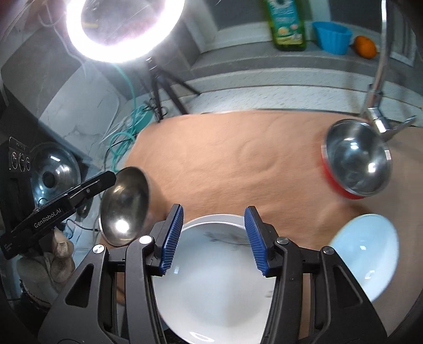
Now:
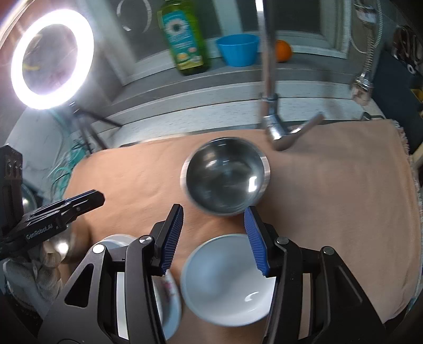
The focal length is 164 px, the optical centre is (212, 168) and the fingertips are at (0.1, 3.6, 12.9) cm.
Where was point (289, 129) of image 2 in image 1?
[390, 125]
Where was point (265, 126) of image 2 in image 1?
[370, 117]
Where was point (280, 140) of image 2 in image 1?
[384, 134]
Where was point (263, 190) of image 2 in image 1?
[386, 179]
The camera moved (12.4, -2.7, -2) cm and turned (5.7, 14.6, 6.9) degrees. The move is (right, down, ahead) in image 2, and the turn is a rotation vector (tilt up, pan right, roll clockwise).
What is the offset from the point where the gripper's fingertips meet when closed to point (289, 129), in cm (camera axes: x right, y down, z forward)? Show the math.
In image 1: (390, 125)
Lens distortion: too large to triangulate
Depth by eye ~ 23.6 cm
Right of the camera ~ 12.4 cm
Down from the camera ~ -6.3 cm
Offset = (right, down, depth) - fingertips = (12.4, -6.3, 23.6) - (0.1, 3.6, 12.9) = (12.3, -9.9, 10.7) cm
Is that point where the fingertips would close? no
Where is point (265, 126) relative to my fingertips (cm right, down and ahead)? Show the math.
In image 1: (370, 117)
Lens distortion: too large to triangulate
Depth by eye ~ 27.3 cm
Right of the camera ~ 9.4 cm
Down from the camera ~ -7.6 cm
Offset = (right, down, depth) - fingertips = (9.4, -7.6, 27.3) - (0.1, 3.6, 12.9) = (9.3, -11.2, 14.4) cm
Is that point where the fingertips would close? no
